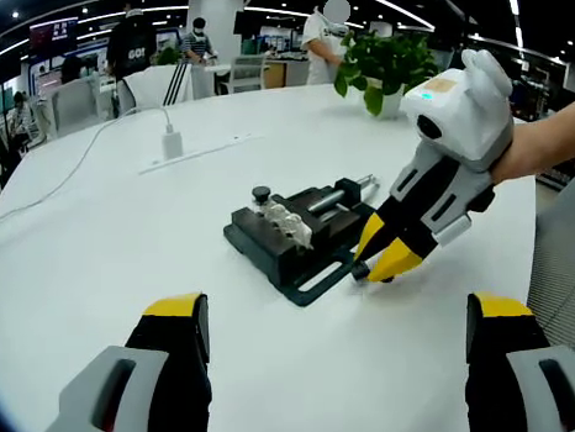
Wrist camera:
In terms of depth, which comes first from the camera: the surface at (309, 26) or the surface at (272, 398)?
surface at (272, 398)
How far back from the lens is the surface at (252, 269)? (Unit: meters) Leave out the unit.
0.261
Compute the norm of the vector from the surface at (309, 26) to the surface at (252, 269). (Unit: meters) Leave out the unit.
1.703
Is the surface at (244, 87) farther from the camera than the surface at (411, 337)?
Yes
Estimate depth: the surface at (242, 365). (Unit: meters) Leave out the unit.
0.176
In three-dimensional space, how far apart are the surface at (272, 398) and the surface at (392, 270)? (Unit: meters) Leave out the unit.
0.141
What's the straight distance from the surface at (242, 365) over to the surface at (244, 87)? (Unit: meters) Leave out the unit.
3.317
